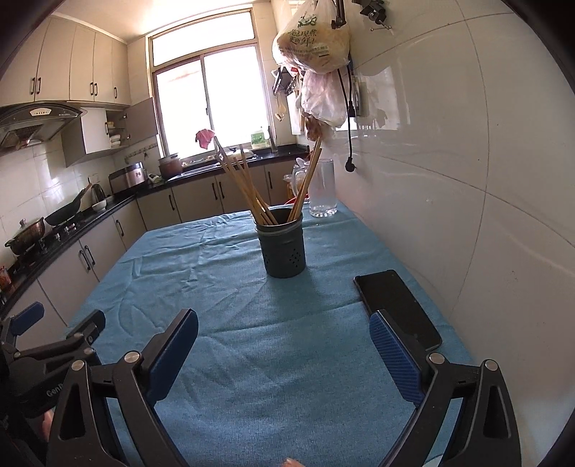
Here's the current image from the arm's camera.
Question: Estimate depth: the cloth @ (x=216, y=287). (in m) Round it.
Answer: 0.38

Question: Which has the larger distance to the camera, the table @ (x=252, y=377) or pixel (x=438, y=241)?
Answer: pixel (x=438, y=241)

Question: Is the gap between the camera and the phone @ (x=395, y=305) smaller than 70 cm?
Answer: yes

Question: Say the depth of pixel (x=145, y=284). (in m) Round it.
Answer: 0.41

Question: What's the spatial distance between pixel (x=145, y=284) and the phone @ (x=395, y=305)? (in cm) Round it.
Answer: 47

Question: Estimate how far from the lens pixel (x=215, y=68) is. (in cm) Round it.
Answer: 156

